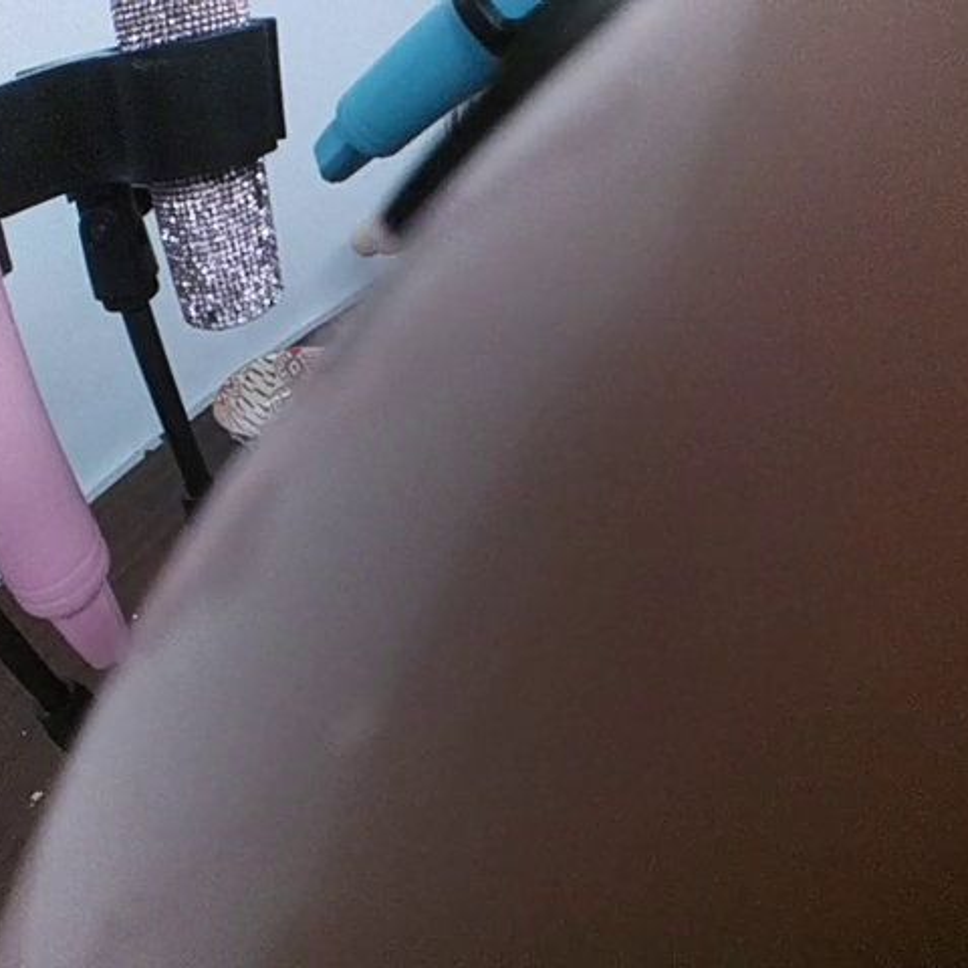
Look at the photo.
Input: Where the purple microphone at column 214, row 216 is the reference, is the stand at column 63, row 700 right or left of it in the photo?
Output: Left
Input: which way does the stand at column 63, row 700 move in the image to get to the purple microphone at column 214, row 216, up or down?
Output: Up
